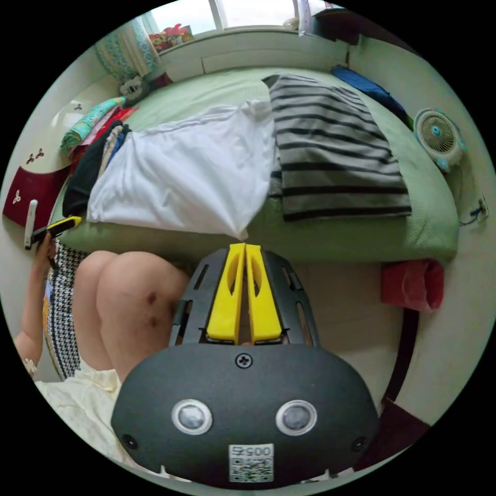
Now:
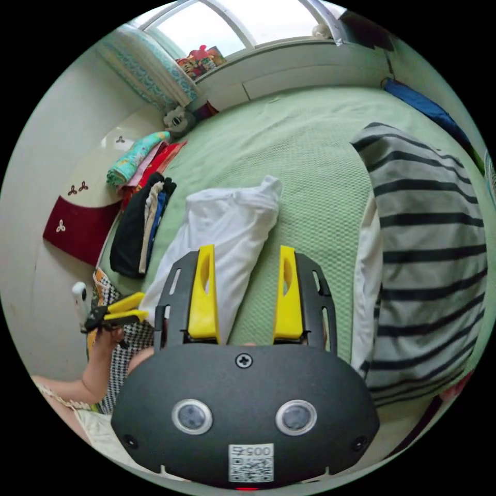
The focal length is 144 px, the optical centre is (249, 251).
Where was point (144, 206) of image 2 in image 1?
[104, 143]
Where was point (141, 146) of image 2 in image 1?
[98, 109]
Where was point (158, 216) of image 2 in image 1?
[115, 151]
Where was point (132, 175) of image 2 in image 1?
[87, 135]
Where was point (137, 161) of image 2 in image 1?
[93, 122]
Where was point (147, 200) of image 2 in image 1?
[108, 138]
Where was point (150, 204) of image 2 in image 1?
[110, 141]
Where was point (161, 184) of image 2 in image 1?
[121, 127]
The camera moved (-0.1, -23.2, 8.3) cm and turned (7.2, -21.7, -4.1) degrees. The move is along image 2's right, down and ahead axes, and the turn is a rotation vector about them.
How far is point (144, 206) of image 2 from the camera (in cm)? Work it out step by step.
Match in image 1: (104, 143)
Lens distortion: too large to triangulate
Depth by eye ≈ 41.3 cm
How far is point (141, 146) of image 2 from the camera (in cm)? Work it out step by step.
Match in image 1: (98, 109)
Lens distortion: too large to triangulate
Depth by eye ≈ 67.5 cm
